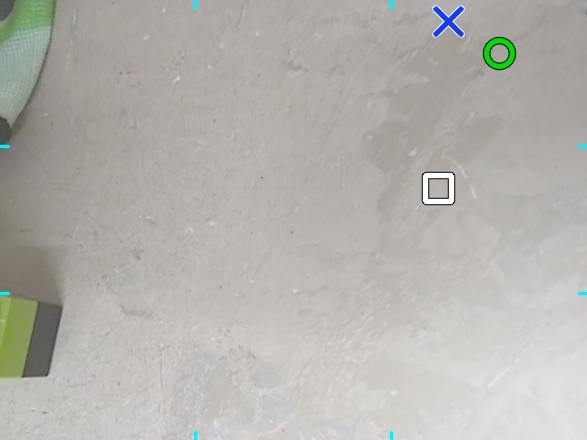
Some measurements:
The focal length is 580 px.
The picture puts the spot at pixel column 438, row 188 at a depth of 23.4 cm.
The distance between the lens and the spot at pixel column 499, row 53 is 24.1 cm.
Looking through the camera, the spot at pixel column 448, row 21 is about 24.7 cm away.
